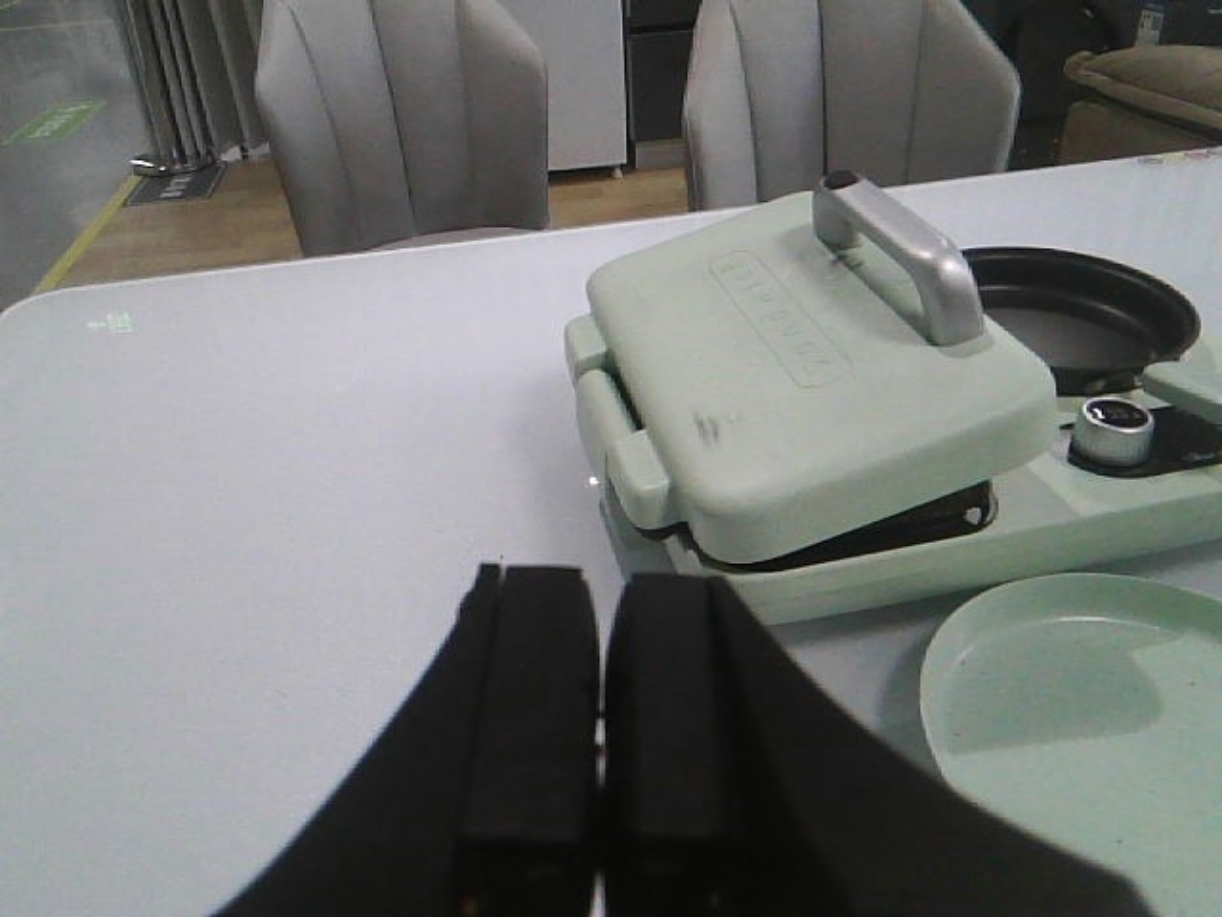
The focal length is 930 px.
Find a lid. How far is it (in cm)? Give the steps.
Location: (770, 402)
Edge pixels: (586, 449), (978, 303)
Apparent size = √((978 − 586)² + (449 − 303)²) = 418 px
True size ≈ 20.1 cm
Depth = focal length × true size ÷ apparent size = 930 × 20.1 ÷ 418 = 44.7 cm
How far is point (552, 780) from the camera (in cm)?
7.8
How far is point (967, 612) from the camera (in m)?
0.418
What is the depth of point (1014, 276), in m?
0.618
